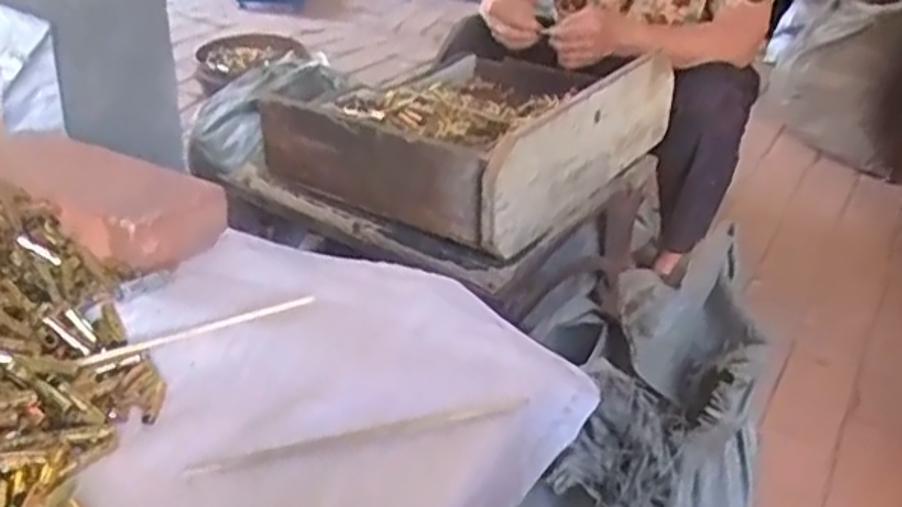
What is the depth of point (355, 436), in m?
0.528
